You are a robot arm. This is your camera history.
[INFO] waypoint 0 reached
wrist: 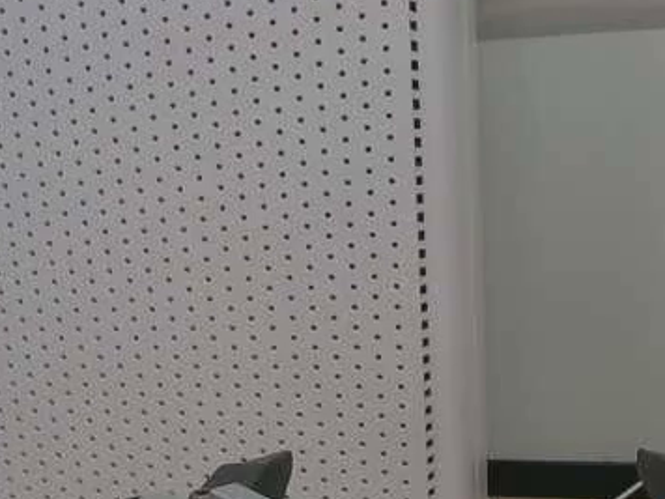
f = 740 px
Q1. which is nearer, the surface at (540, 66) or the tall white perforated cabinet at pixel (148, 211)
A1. the tall white perforated cabinet at pixel (148, 211)

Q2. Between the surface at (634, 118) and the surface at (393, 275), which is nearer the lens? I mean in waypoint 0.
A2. the surface at (393, 275)

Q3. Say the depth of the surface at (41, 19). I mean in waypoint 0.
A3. 61.4 cm

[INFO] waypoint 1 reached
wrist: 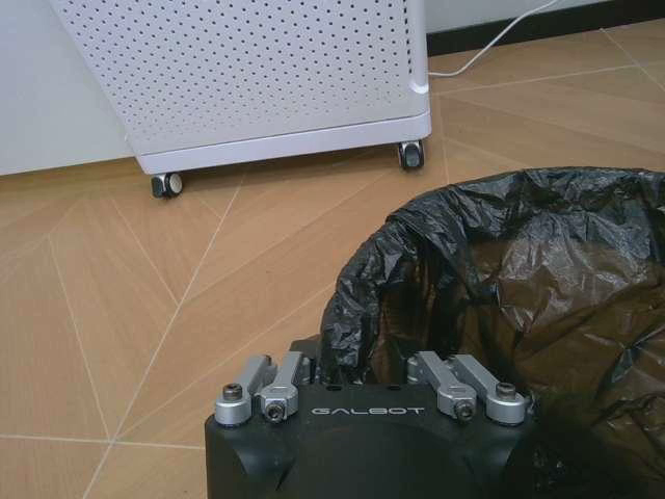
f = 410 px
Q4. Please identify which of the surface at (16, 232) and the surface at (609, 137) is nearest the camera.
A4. the surface at (609, 137)

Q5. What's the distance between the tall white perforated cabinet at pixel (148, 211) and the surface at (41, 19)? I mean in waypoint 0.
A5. 16.8 cm

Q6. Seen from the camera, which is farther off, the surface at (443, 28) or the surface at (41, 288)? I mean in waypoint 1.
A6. the surface at (443, 28)

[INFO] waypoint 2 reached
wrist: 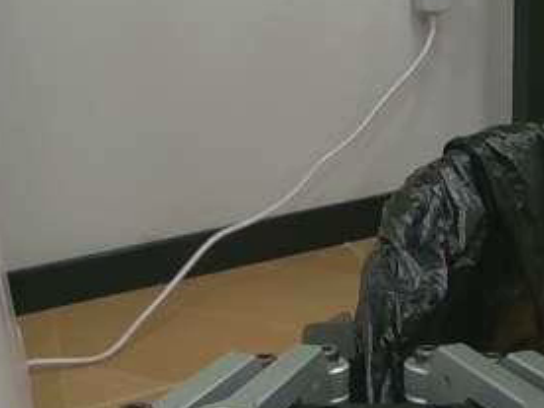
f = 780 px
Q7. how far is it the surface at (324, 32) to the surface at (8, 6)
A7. 38.1 cm

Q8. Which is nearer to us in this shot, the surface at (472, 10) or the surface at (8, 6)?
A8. the surface at (8, 6)

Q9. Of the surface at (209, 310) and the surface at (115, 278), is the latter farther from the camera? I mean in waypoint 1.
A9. yes

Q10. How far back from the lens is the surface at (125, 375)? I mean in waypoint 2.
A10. 84.7 cm

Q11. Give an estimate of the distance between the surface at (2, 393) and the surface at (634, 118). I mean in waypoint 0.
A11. 83.4 cm

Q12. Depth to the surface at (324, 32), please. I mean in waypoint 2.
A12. 99.7 cm

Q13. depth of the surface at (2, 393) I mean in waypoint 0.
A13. 66.7 cm

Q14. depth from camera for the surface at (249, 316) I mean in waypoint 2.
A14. 93.9 cm

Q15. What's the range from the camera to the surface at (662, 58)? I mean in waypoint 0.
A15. 97.3 cm

